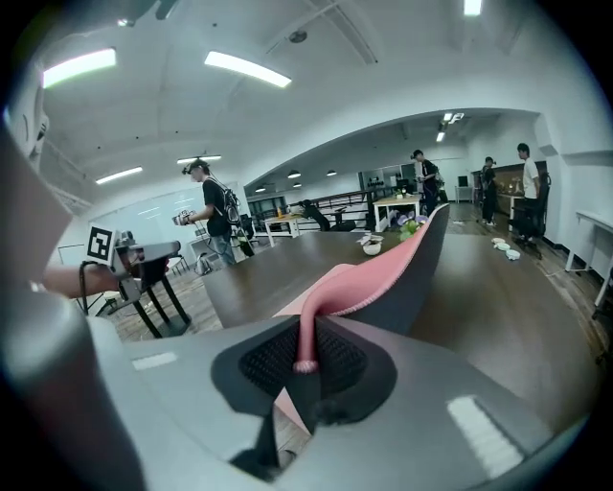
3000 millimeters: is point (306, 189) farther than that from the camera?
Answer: yes
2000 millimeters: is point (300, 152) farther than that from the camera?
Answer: yes
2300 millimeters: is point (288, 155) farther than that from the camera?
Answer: yes
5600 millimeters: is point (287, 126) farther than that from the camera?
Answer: no
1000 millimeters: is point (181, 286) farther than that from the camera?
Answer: yes
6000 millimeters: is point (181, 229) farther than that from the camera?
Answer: no
